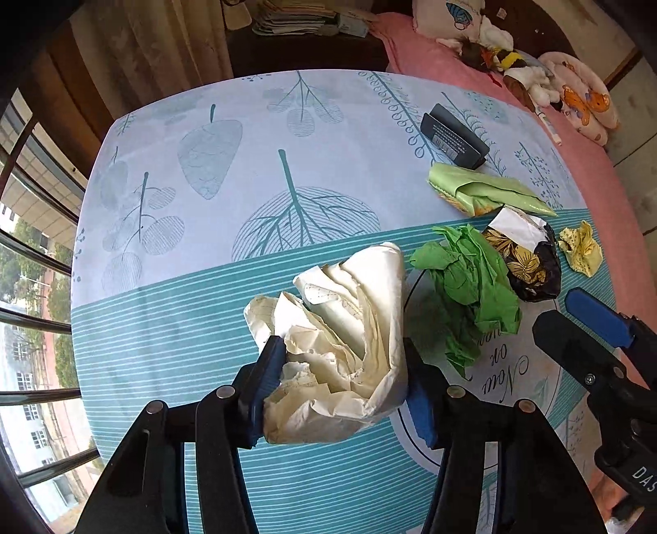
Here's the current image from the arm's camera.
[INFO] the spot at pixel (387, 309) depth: 98 mm.
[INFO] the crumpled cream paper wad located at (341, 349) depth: 99 mm.
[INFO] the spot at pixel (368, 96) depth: 215 mm.
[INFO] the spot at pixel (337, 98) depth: 207 mm.
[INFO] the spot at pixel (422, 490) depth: 132 mm.
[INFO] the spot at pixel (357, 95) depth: 212 mm.
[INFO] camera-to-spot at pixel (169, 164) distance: 164 mm.
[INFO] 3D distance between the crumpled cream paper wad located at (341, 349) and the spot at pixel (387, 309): 24 mm.
